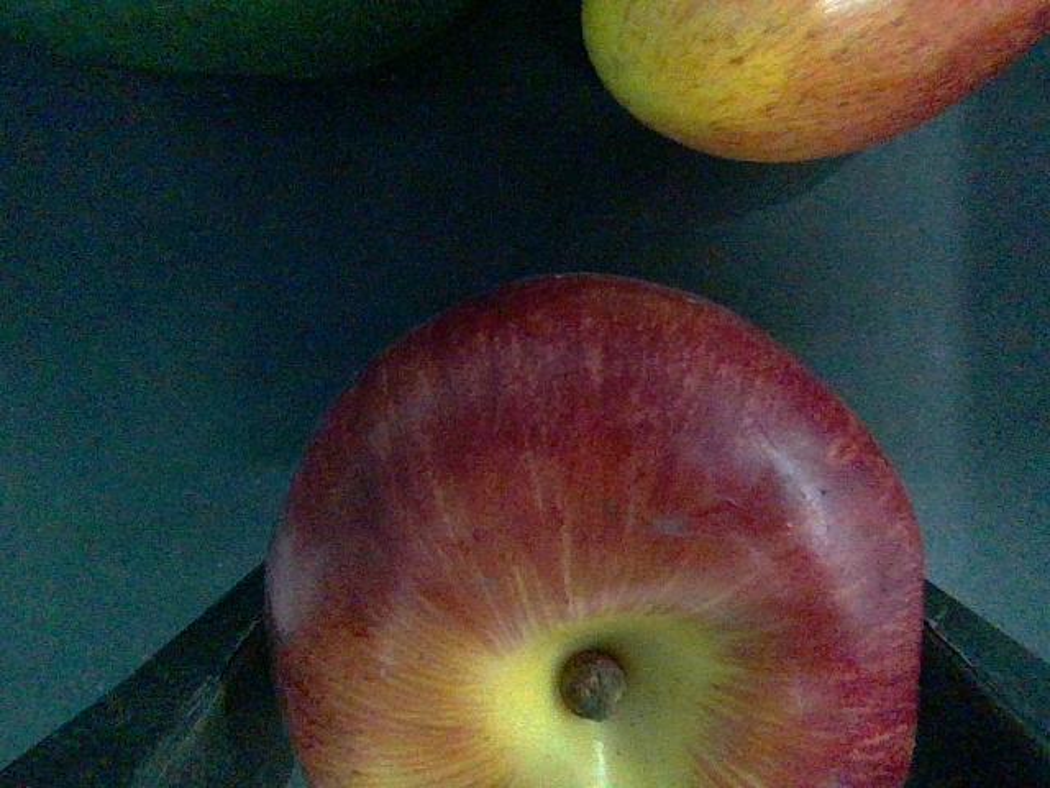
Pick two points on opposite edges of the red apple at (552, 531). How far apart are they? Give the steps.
Real size ~ 7.0 cm
Opposite edges: (276, 531), (919, 531)
Apparent size = 919 - 276 = 643 px
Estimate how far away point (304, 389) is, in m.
0.135
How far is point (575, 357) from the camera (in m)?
0.063
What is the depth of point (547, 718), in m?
0.067
